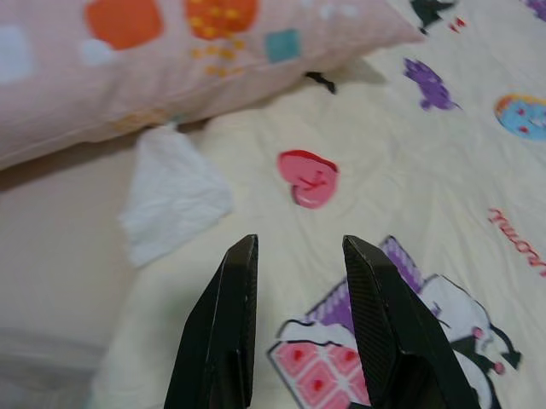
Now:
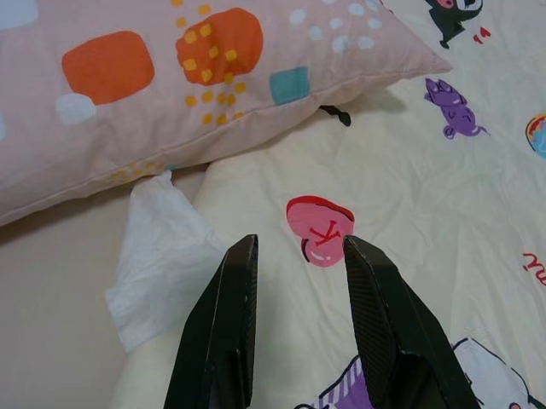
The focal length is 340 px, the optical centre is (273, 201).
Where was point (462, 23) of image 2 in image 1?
[439, 12]
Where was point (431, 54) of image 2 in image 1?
[406, 26]
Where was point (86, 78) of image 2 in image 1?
[105, 26]
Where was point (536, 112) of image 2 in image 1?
[504, 92]
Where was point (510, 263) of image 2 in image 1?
[477, 216]
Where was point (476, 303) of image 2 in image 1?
[446, 247]
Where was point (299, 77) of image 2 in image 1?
[291, 38]
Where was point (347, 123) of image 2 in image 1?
[332, 91]
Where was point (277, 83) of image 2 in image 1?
[272, 42]
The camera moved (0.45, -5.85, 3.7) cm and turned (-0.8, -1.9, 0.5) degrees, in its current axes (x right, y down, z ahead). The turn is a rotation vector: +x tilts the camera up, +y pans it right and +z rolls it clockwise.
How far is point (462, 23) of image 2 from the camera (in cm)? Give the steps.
Match in image 1: (439, 12)
Lens distortion: small
Corrected for the turn = (439, 12) rotated by (0.8, 1.9, -0.5) degrees = (453, 1)
Shift in y = 1 − 23 = -22 px
Pixels from centre = 1 − 201 = -200 px
Depth = (focal length × move down − pixels from centre × move ahead) ÷ shift = (340 × (-5.85) − (-200) × 3.7) ÷ (-22) = (-1989 − (-740)) ÷ (-22) = -1249 ÷ (-22) = 56.8 cm
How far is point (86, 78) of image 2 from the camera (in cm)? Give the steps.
Match in image 1: (105, 26)
Lens distortion: small
Corrected for the turn = (105, 26) rotated by (0.8, 1.9, -0.5) degrees = (116, 24)
Shift in y = 24 − 78 = -54 px
Pixels from centre = 24 − 201 = -177 px
Depth = (focal length × move down − pixels from centre × move ahead) ÷ shift = (340 × (-5.85) − (-177) × 3.7) ÷ (-54) = (-1989 − (-654.9)) ÷ (-54) = -1334.1 ÷ (-54) = 24.7 cm
